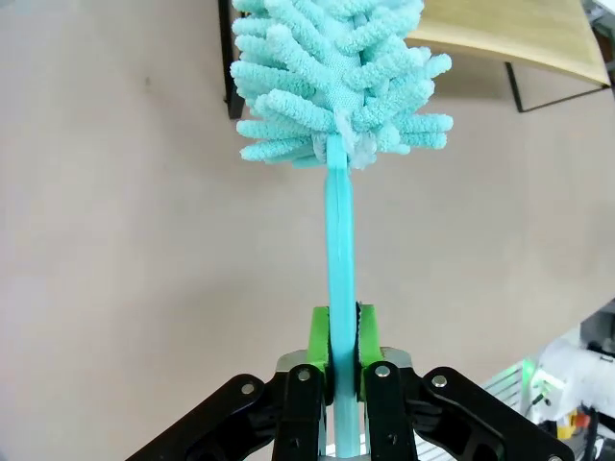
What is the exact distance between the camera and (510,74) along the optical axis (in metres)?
0.424

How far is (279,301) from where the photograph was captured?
0.343m

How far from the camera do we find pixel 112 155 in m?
0.295

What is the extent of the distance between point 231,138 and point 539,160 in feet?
1.448

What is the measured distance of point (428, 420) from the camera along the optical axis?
0.304ft

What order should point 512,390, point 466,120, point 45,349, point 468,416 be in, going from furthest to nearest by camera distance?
point 512,390
point 466,120
point 45,349
point 468,416

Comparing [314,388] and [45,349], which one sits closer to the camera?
[314,388]

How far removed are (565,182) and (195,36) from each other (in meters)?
0.573

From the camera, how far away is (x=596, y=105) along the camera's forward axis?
0.498 m

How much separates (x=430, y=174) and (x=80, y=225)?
0.382 meters

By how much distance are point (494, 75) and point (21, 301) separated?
655 mm

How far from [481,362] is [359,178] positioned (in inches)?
12.00

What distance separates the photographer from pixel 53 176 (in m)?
0.278

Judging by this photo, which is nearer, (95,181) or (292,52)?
(292,52)

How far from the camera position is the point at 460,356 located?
0.407 meters

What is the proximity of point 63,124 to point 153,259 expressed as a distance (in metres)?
0.170

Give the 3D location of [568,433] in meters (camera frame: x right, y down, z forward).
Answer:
(0.669, 0.509, 0.609)

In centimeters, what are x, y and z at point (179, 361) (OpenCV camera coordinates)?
(-12.9, 12.6, 31.8)

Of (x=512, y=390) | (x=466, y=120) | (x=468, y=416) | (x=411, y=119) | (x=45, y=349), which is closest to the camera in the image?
(x=468, y=416)

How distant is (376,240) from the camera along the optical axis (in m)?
0.369

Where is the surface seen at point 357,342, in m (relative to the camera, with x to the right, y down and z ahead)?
(0.018, 0.039, 0.123)

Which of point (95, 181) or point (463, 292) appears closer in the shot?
point (95, 181)

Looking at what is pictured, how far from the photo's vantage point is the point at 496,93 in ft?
1.361
